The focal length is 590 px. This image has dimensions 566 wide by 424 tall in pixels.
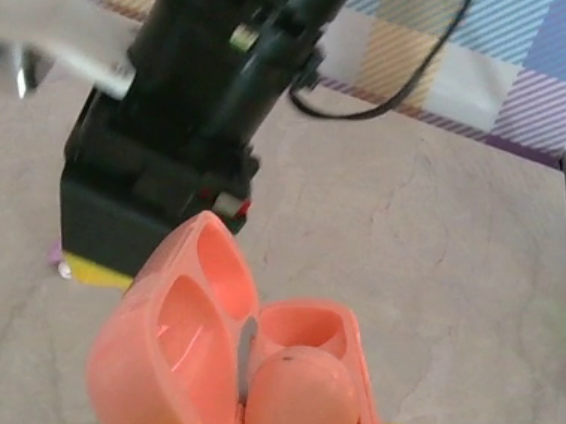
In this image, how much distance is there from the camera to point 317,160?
56.3 cm

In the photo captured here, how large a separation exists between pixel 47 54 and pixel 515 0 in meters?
0.55

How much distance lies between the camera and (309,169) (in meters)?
0.55

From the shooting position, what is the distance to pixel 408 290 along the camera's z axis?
1.464 ft

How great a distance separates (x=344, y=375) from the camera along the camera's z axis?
73 mm

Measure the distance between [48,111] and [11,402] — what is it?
11.91 inches

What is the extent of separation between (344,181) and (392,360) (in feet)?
0.66

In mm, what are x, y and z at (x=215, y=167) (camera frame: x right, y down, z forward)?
(-23, -15, 208)

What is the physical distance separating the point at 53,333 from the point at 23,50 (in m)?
0.21

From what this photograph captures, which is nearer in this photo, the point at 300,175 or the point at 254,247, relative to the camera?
the point at 254,247

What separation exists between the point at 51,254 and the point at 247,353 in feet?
1.12

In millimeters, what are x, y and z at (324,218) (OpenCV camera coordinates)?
(36, 6, 495)

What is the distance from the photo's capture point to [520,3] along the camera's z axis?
0.62 m

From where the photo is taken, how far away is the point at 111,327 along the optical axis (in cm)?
6.8

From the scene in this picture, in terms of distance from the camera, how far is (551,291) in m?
0.48

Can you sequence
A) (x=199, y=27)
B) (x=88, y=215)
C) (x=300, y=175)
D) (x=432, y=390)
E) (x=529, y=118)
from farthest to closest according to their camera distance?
(x=529, y=118)
(x=300, y=175)
(x=432, y=390)
(x=88, y=215)
(x=199, y=27)

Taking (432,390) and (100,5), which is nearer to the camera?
(432,390)

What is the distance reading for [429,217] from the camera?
0.53 m

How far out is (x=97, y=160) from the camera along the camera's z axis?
20.4 centimetres

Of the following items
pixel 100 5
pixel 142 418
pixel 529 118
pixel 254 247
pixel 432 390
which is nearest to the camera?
pixel 142 418

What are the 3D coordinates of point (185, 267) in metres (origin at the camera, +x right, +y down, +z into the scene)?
(-0.014, 0.008, 0.084)

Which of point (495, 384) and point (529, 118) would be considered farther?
point (529, 118)

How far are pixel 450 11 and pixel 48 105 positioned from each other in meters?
0.43
